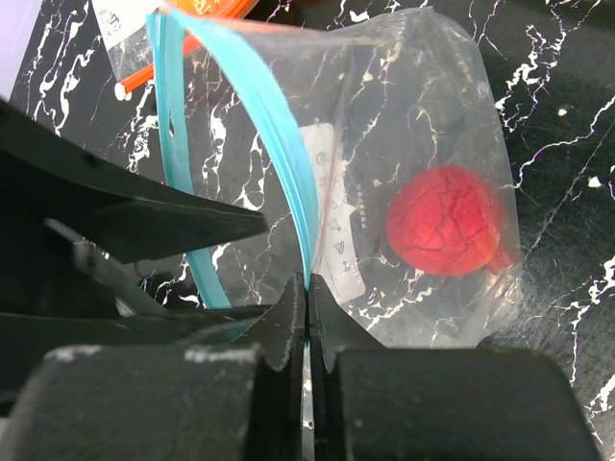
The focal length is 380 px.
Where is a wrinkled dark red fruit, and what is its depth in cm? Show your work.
Position in the image: (445, 216)
Endpoints: (386, 234), (502, 213)
Apparent span = √((502 - 386)² + (234 - 213)²) = 118 px
True span ≈ 7.7 cm
Depth = focal length × true span / apparent span = 380 × 7.7 / 118 = 24.8 cm
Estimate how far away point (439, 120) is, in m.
0.263
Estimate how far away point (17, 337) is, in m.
0.094
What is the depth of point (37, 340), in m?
0.098
